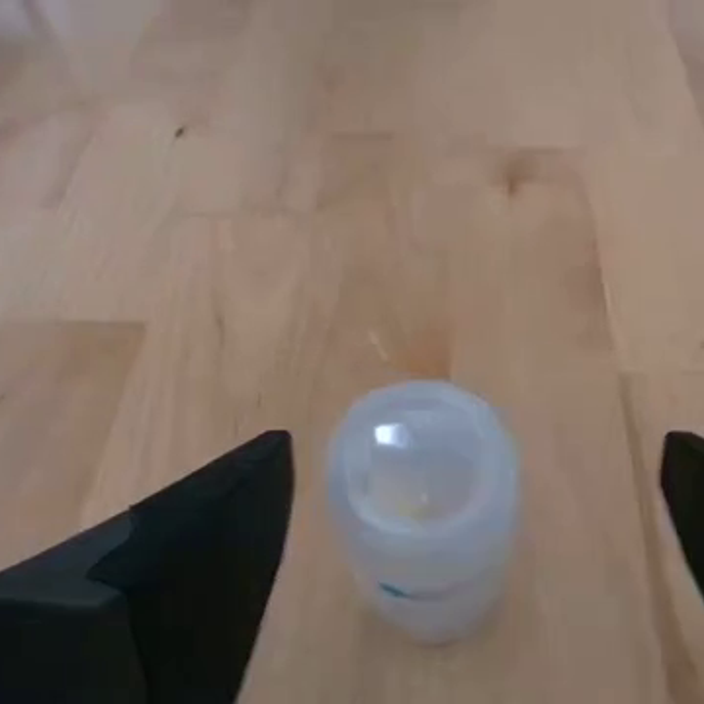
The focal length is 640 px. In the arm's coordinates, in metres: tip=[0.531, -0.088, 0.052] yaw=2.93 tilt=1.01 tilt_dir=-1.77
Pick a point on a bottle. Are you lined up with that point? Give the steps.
Bottle: pixel (421, 448)
Going straight down, the gripper lands at: (474, 469)
Gap right in the image ≈ -0.009 m
Gap up in the image ≈ -0.002 m
Image right, in the arm's axes = (cos(yaw), sin(yaw)) = (cos(2.93), sin(2.93)) = (-0.978, 0.210)
Image up, in the arm's axes = (-sin(yaw), cos(yaw)) = (-0.210, -0.978)
Move = gap right × image right + gap up × image up = -0.009 × (-0.978, 0.210) + (-0.002) × (-0.210, -0.978) = (0.009, 0.000) m
Goal = tip + move = (0.531, -0.088) + (0.009, 0.000) = (0.540, -0.088) m
Length of the move = √(0.009² + 0.000²) = 0.009 m
Lined up (within 0.02 m)? 0.009 < 0.02, so yes
